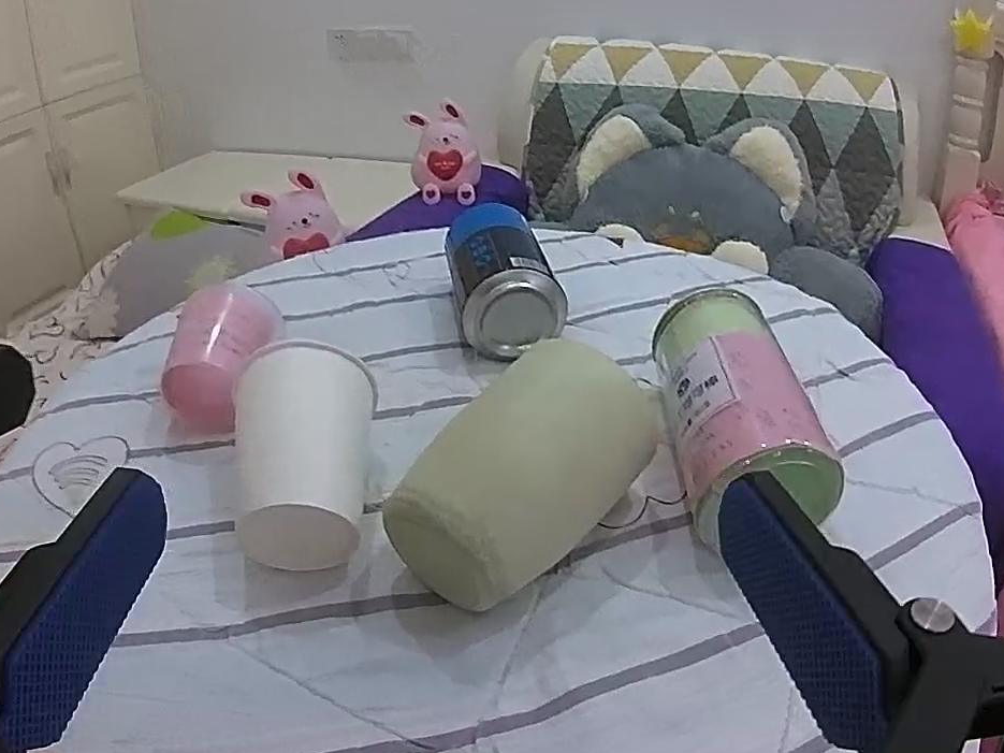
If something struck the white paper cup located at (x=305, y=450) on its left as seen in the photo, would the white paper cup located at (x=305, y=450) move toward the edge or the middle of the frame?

The middle

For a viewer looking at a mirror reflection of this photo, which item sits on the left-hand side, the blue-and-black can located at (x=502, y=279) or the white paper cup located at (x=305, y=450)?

The blue-and-black can

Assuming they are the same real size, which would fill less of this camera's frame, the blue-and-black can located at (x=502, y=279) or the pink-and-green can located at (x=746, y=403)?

The blue-and-black can

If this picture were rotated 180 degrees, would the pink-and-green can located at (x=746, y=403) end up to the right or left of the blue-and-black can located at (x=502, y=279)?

Left

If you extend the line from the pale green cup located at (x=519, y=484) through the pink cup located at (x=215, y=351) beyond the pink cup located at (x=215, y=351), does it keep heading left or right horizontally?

Left

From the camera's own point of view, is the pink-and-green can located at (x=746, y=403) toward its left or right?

Right

